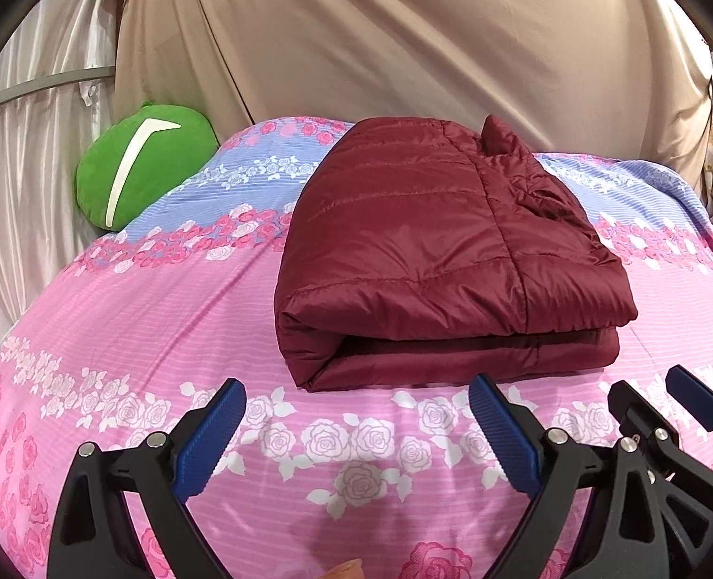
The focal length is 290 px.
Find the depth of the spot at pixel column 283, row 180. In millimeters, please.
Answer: 455 mm or so.
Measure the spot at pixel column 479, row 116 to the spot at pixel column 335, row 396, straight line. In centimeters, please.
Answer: Approximately 55.9 cm.
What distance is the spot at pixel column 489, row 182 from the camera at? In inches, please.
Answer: 7.4 in, roughly.
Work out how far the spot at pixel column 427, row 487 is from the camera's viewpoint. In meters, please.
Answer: Maybe 0.111 m.
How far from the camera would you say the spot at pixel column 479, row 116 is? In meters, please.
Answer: It's 0.457 m away.
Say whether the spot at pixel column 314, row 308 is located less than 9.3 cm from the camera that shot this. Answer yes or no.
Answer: no
